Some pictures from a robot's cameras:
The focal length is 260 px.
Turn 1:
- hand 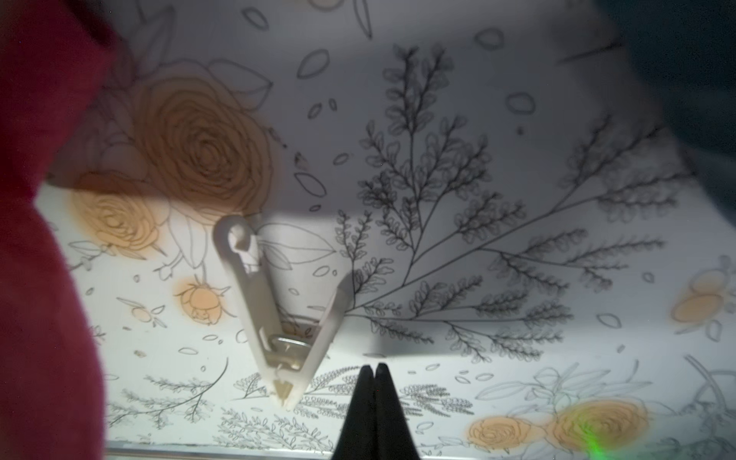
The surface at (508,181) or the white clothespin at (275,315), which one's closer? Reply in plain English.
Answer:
For the white clothespin at (275,315) versus the surface at (508,181), closer to the camera is the surface at (508,181).
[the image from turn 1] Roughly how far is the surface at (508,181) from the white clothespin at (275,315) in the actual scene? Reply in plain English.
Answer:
Going straight from the surface at (508,181) to the white clothespin at (275,315) covers 8.9 cm.
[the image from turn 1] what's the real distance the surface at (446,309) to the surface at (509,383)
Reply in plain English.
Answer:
The estimated distance from the surface at (509,383) to the surface at (446,309) is 4.6 cm.
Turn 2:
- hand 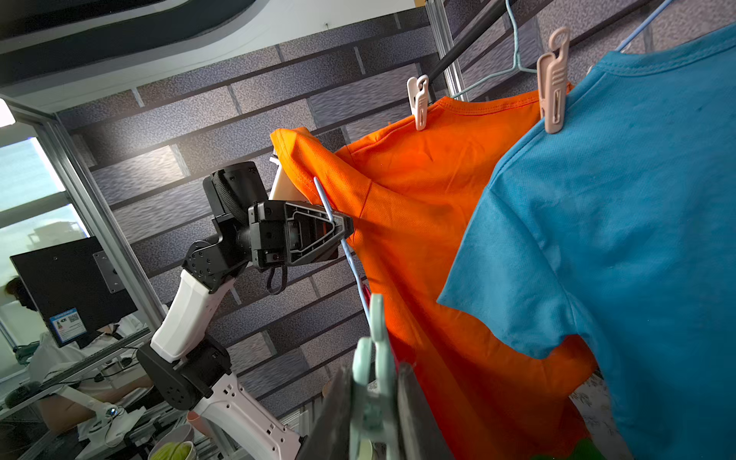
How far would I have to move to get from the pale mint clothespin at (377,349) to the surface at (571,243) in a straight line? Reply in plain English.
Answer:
Going straight from the pale mint clothespin at (377,349) to the surface at (571,243) covers 26.6 cm.
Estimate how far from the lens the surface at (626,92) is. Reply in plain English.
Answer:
The estimated depth of the surface at (626,92) from the camera is 21.4 cm.
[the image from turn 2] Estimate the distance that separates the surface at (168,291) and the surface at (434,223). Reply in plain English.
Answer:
In the real scene, the surface at (168,291) and the surface at (434,223) are separated by 73.5 cm, point to point.
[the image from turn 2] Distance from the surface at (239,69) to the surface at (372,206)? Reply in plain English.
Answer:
The surface at (372,206) and the surface at (239,69) are 62.2 cm apart.
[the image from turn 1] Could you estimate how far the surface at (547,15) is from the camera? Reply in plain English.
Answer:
By my estimate, the surface at (547,15) is 5.3 cm from the camera.
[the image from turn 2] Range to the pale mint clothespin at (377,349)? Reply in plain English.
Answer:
Looking through the camera, the pale mint clothespin at (377,349) is about 9.1 cm away.
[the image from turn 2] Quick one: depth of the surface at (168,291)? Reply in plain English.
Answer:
By my estimate, the surface at (168,291) is 68.0 cm from the camera.
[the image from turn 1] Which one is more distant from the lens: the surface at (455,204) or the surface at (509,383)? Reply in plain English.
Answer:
Comparing the surface at (455,204) with the surface at (509,383), the object at greater depth is the surface at (509,383).
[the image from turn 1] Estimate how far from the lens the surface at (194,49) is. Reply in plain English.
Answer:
Seen from the camera, the surface at (194,49) lies at a depth of 6.2 cm.
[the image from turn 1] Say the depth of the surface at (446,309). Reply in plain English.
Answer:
The camera is separated from the surface at (446,309) by 9.1 cm.
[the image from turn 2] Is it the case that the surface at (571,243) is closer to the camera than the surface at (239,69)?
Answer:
yes
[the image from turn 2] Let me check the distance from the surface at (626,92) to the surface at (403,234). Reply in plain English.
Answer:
As the crow flies, the surface at (626,92) to the surface at (403,234) is 22.6 cm.
